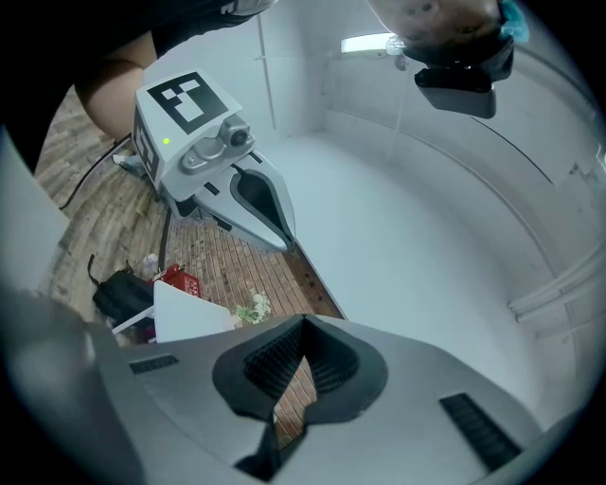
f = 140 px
white wall in frame: yes
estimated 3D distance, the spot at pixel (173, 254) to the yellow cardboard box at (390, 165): not in this picture
measured distance the spot at pixel (407, 294) to the spot at pixel (270, 201): 99.8 cm
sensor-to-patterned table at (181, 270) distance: patterned table not visible
